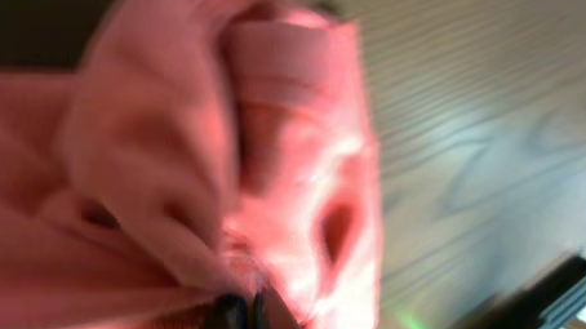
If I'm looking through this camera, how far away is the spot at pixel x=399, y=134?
24.3 centimetres
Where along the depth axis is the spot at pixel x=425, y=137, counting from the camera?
25.7 centimetres
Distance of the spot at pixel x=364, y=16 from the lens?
19.8 centimetres
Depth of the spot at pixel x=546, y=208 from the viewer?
39.3 centimetres
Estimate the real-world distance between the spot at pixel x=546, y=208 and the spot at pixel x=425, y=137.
20.6 centimetres
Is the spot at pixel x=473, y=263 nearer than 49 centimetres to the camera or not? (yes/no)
Yes
